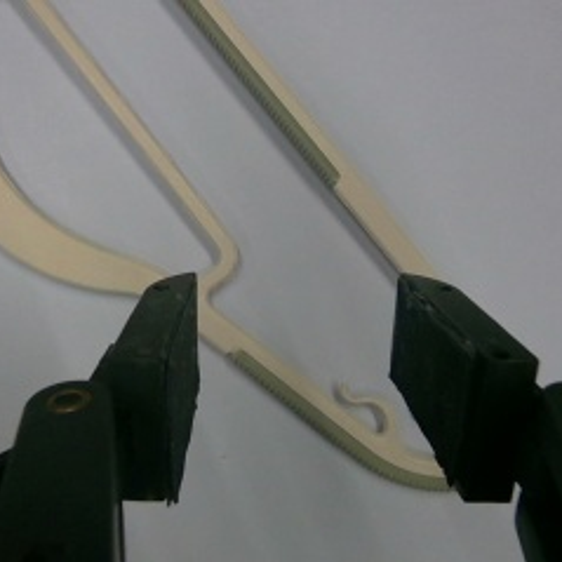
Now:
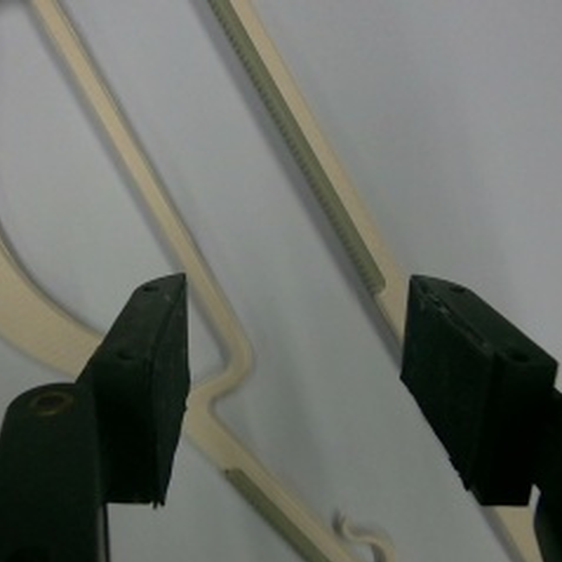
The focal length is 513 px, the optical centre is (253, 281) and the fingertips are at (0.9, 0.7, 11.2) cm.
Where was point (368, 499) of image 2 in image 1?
[362, 368]
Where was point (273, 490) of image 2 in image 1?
[275, 365]
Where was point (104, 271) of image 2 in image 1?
[104, 199]
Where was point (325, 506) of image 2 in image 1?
[324, 375]
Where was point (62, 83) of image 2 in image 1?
[48, 55]
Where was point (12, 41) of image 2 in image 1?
[2, 26]
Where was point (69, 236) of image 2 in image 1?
[69, 173]
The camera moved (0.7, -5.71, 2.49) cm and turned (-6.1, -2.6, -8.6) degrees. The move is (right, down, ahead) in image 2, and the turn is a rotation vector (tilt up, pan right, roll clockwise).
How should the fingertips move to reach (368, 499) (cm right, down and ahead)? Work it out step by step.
Same point in image 1: (362, 368)
Lens distortion: small
With the camera's turn undone = (362, 368) rotated by (6.1, 2.6, 8.6) degrees = (375, 330)
Disparity in y = 330 - 499 = -169 px
Pixels from centre = 330 - 281 = 49 px
Depth = (focal length × move down - pixels from centre × move ahead) / disparity = (513 × (-5.71) - 49 × 2.49) / (-169) = (-2929.23 - 122.01) / (-169) = -3051.24 / (-169) = 18.1 cm
Right of the camera = (x - centre x) × depth / focal length = (368 - 253) × 18.1 / 513 = 4.1 cm
Down from the camera = (y - centre y) × depth / focal length = (499 - 281) × 18.1 / 513 = 7.7 cm
From the fingertips = (right, down, depth) - fingertips = (4.1, 7.7, 18.1) - (0.9, 0.7, 11.2) = (3.2, 7.0, 6.9) cm
Would closing now pinch that exact spot? no
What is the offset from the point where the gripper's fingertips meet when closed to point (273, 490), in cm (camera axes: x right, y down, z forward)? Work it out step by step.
Same point in image 1: (275, 365)
Lens distortion: small
With the camera's turn undone = (275, 365) rotated by (6.1, 2.6, 8.6) degrees = (289, 314)
Disparity in y = 314 - 490 = -176 px
Pixels from centre = 314 - 281 = 33 px
Depth = (focal length × move down - pixels from centre × move ahead) / disparity = (513 × (-5.71) - 33 × 2.49) / (-176) = (-2929.23 - 82.17) / (-176) = -3011.4 / (-176) = 17.1 cm
Right of the camera = (x - centre x) × depth / focal length = (273 - 253) × 17.1 / 513 = 0.7 cm
Down from the camera = (y - centre y) × depth / focal length = (490 - 281) × 17.1 / 513 = 7.0 cm
From the fingertips = (right, down, depth) - fingertips = (0.7, 7.0, 17.1) - (0.9, 0.7, 11.2) = (-0.2, 6.3, 5.9) cm
Would closing now pinch that exact spot? no
